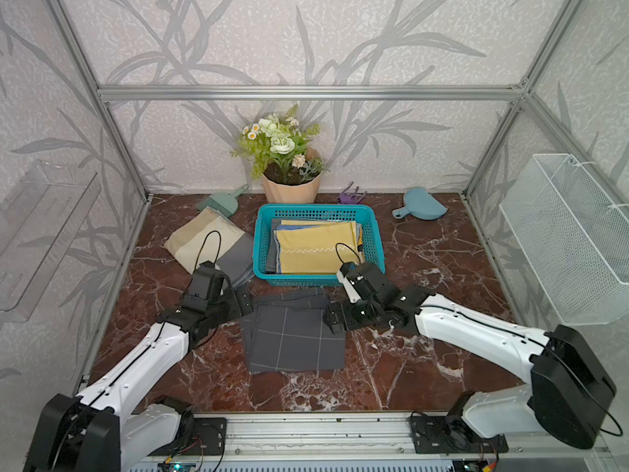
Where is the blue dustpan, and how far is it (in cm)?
(418, 202), 120.2 cm
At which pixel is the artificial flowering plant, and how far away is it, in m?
(276, 146), 0.913 m
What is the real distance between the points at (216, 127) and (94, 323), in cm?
67.7
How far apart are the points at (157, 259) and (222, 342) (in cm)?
34.7
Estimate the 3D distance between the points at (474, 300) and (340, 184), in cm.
57.0
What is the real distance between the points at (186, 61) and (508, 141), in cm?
98.4
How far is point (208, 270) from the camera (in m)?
0.704
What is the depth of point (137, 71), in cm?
93.5
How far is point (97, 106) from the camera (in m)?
0.969
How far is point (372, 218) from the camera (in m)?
1.030
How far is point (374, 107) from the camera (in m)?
1.032
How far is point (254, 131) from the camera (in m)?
0.887
